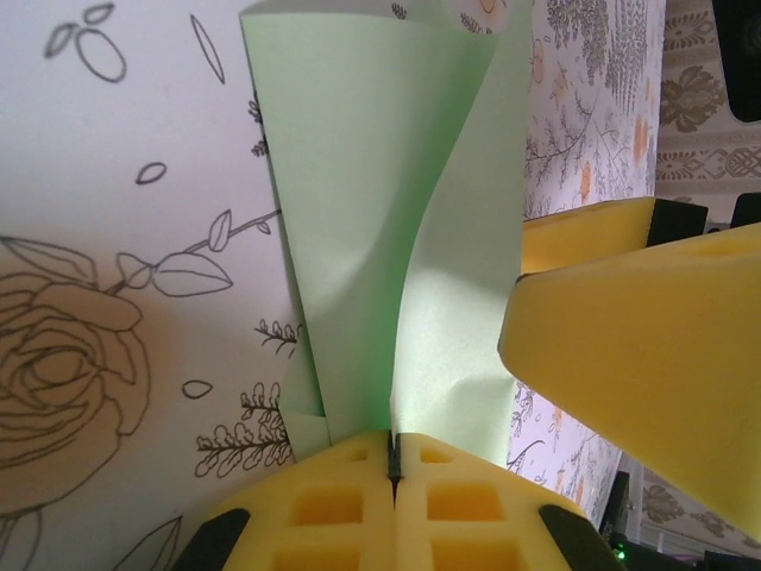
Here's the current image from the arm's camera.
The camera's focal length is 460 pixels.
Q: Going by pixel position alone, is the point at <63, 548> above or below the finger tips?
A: below
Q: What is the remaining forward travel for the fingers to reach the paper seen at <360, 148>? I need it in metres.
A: 0.019
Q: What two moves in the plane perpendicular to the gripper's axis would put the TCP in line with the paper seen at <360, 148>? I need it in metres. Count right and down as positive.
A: [-0.006, -0.057]
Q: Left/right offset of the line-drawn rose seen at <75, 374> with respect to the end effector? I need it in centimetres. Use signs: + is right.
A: -3.7
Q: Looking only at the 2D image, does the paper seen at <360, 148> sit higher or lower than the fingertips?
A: higher
